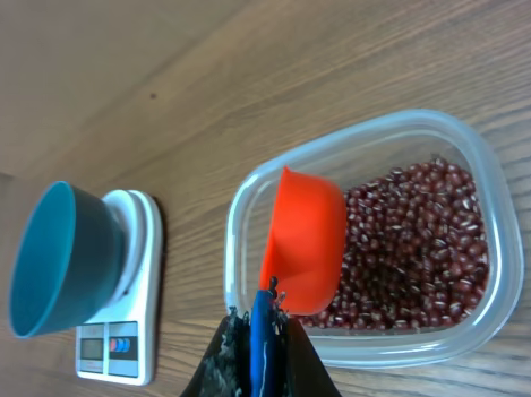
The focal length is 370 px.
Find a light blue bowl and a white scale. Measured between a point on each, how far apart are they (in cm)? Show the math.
Light blue bowl: at (68, 261), depth ≈ 33.5 cm
White scale: at (116, 335), depth ≈ 40.5 cm
Offset in the image plane ≈ 9.4 cm
Depth offset = 40.5 - 33.5 = 7.0 cm
Straight-line distance = √(offset in the image plane² + depth offset²) = √(9.4² + 7.0²) = 11.7 cm
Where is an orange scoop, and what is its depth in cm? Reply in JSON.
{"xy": [305, 243], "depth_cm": 13.5}
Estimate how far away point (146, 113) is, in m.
0.55
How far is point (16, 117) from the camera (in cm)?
71.6
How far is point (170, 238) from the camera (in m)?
0.42
